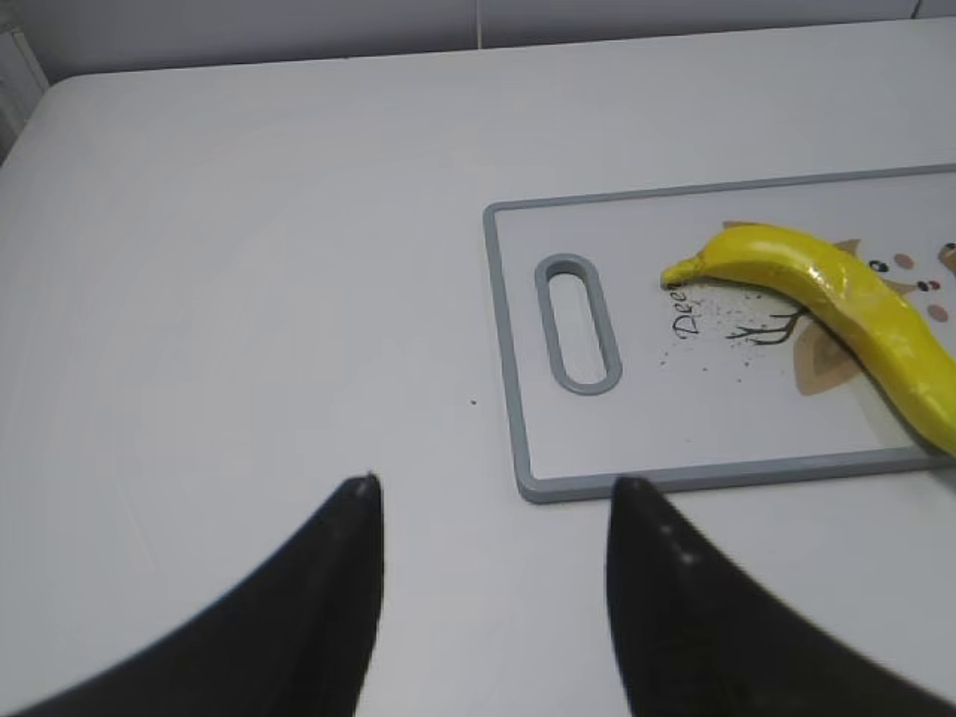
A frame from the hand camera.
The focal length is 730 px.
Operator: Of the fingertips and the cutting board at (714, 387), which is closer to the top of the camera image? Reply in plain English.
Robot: The cutting board at (714, 387) is closer to the top edge than the fingertips.
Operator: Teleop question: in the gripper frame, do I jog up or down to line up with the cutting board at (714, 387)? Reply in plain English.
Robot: In the gripper's frame, the vertical direction toward the cutting board at (714, 387) is down.
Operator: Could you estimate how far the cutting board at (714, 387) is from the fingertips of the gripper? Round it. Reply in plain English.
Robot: The distance separating the cutting board at (714, 387) from the fingertips is 32 cm.
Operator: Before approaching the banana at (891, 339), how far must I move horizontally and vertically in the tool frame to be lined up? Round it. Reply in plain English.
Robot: To line the gripper up with the banana at (891, 339) in its own frame, it should move 21 cm right and 7 cm down.
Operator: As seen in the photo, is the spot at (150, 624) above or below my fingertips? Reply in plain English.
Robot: In the photo, the spot at (150, 624) is below the fingertips.
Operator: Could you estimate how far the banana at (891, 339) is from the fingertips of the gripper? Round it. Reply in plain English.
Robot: The distance separating the banana at (891, 339) from the fingertips is 35 cm.
